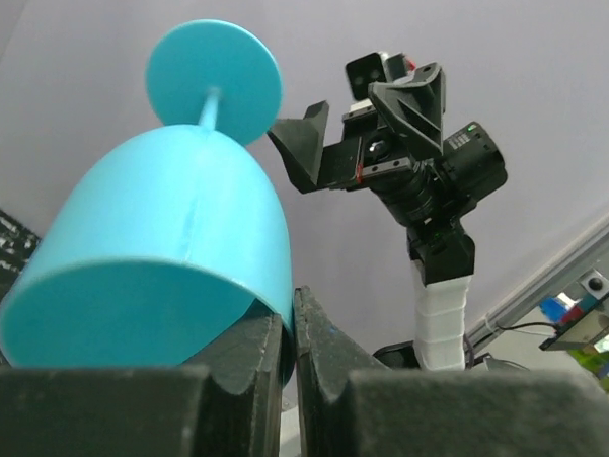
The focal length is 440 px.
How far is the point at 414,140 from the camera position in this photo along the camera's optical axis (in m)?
0.333

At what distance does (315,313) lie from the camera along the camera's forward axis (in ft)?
0.357

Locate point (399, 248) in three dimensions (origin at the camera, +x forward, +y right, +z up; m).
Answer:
(0.854, 0.184, -0.040)

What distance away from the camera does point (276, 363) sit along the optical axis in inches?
3.21

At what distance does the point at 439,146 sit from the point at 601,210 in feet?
2.018

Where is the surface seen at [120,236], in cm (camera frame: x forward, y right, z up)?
(10.2, -4.3, -0.2)

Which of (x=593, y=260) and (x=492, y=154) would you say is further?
(x=593, y=260)

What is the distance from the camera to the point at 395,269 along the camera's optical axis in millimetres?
871

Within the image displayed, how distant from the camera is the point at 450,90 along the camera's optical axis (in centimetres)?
71.3

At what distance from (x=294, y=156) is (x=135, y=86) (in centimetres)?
53.4

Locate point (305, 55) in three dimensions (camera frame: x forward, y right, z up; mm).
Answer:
(709, 1, 278)

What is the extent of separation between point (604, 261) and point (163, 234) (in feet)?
2.963

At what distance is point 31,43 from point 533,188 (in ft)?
3.064

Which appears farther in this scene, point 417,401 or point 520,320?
point 520,320

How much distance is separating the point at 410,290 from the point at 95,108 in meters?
0.697

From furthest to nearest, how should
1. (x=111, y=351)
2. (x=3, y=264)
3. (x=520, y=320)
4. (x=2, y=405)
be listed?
(x=520, y=320) → (x=3, y=264) → (x=111, y=351) → (x=2, y=405)

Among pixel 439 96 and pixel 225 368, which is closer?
pixel 225 368

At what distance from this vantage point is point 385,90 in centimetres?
31.6

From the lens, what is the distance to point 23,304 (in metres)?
0.108

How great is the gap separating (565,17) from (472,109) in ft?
0.581

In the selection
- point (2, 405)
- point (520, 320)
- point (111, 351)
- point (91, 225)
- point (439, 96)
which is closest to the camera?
point (2, 405)

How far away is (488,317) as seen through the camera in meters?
0.866

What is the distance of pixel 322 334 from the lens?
0.094 metres
